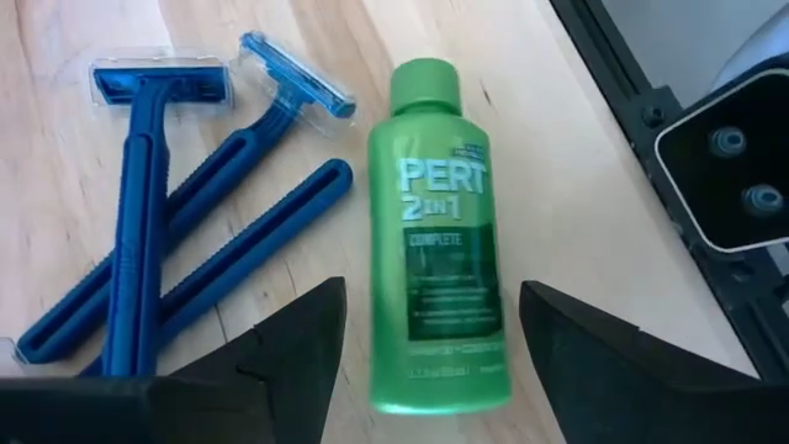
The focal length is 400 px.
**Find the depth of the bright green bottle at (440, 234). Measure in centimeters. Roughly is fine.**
roughly 10 centimeters

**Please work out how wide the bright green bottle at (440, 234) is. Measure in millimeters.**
roughly 33 millimeters

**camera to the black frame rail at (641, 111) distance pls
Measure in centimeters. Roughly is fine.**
roughly 14 centimeters

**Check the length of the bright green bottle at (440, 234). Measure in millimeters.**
roughly 98 millimeters

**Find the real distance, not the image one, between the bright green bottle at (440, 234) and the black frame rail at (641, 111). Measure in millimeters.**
roughly 98 millimeters

